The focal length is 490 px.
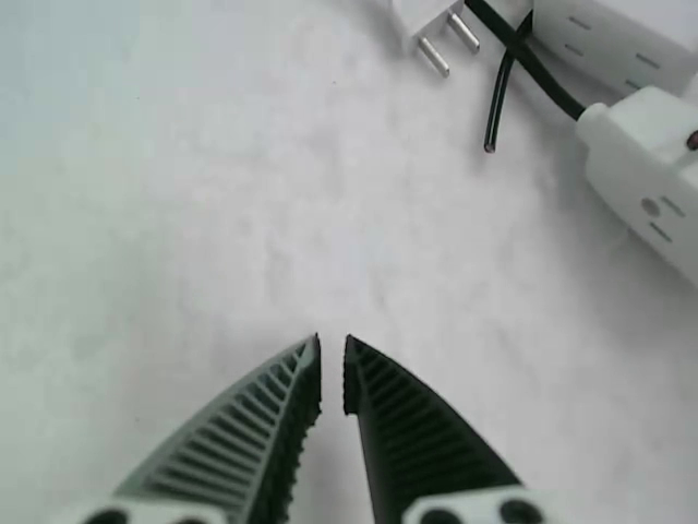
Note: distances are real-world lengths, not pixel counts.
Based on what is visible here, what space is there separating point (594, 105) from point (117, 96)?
0.162 meters

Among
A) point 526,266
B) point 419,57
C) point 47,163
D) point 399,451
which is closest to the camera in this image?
point 399,451

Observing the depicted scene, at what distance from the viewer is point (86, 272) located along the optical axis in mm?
171

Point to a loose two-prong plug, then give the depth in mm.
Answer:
(425,23), 158 mm

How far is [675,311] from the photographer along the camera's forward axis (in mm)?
126

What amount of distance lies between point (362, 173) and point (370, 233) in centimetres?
2.0

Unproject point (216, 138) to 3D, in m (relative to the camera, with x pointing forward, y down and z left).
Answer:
(0.171, -0.041, 0.042)

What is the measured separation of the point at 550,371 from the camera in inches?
5.10

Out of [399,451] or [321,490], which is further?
[321,490]

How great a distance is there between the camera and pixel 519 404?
0.424ft

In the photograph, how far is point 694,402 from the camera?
0.121m

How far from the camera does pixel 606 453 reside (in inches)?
4.83

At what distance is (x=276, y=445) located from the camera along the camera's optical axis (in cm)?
9.4

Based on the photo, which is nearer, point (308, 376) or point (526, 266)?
point (308, 376)

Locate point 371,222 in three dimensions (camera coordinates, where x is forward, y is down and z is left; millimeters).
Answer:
(150, -11, -10)

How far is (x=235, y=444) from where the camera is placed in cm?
9.3

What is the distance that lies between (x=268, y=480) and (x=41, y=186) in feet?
0.505

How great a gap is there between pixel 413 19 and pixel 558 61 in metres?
0.047
